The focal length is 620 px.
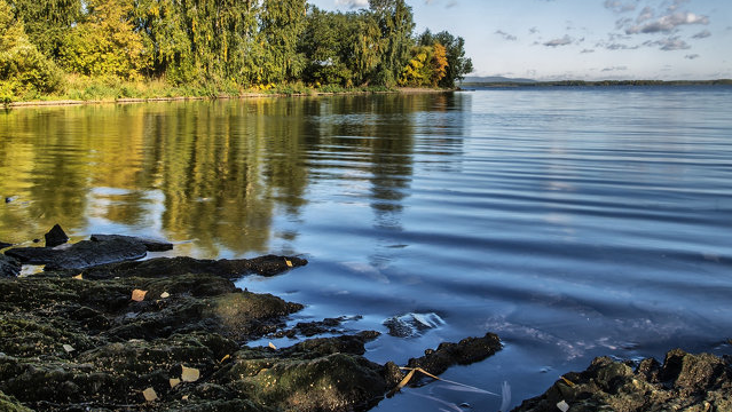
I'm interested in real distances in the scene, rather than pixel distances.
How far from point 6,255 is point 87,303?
2.51m

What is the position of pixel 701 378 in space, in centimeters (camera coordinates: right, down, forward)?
(225, 117, 460)

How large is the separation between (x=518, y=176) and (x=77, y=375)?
12.3m

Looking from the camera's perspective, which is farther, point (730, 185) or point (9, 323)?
point (730, 185)

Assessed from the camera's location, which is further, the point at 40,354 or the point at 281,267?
the point at 281,267

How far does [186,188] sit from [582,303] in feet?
27.5

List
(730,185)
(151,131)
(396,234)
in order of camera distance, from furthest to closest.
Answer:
1. (151,131)
2. (730,185)
3. (396,234)

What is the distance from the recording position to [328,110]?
1833 inches

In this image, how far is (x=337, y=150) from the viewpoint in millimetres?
20273

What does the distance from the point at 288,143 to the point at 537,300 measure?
16486 mm

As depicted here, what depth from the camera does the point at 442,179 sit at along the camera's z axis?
46.9 feet

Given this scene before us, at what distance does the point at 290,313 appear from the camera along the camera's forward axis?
575cm

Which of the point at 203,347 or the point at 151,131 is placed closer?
the point at 203,347

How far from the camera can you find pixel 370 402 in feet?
13.6

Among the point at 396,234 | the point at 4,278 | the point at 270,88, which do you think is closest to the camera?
the point at 4,278

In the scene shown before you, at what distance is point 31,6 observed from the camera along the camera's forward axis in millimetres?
48752

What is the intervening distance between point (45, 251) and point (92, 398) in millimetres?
4499

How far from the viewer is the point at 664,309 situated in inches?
251

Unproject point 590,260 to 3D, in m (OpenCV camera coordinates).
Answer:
(2.66, 0.66, 7.97)

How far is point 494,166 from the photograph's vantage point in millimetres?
16451

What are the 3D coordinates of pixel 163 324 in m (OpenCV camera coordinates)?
(-1.70, 0.99, 4.99)

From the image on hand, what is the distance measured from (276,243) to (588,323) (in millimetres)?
4100

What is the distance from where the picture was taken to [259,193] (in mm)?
11984
